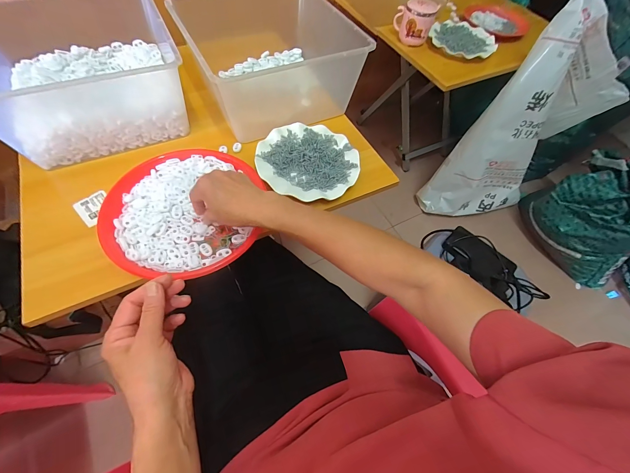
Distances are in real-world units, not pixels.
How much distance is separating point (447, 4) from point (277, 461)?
1163 mm

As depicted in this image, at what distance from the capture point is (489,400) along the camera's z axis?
0.197 m

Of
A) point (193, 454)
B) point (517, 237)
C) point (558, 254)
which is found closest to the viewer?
point (193, 454)

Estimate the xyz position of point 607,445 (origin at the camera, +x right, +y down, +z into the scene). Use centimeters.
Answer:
(15.0, 10.7, 14.6)

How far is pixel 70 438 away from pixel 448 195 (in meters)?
1.255

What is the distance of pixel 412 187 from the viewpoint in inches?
45.07

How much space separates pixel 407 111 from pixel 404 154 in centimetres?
15.5

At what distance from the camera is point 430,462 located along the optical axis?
0.708 feet

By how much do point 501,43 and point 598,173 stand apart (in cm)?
46.9

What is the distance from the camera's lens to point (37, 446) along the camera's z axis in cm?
65.9

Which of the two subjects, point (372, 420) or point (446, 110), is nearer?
point (372, 420)

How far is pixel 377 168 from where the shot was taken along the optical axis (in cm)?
54.3

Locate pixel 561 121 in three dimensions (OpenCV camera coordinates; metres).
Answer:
(0.731, -0.342, 0.840)

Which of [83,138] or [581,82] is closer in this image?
[83,138]

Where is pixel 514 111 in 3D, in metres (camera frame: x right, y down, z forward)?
(0.524, -0.328, 0.743)

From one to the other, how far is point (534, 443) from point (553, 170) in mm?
1305

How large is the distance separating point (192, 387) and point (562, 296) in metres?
1.218

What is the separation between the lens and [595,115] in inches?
34.33

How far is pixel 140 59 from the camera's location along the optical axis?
1.865 feet

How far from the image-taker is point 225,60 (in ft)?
2.311

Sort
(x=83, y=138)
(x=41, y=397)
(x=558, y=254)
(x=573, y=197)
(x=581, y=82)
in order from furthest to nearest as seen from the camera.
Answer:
(x=558, y=254) > (x=573, y=197) > (x=581, y=82) > (x=41, y=397) > (x=83, y=138)

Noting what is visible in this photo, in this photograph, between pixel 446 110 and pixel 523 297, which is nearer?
pixel 523 297

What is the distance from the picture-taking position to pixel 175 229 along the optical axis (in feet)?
1.412
